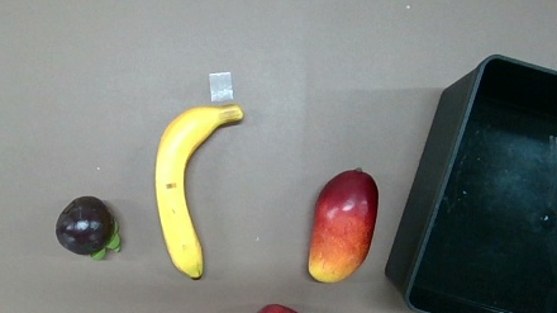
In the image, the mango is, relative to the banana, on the right.
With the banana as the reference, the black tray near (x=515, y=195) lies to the right in the picture.
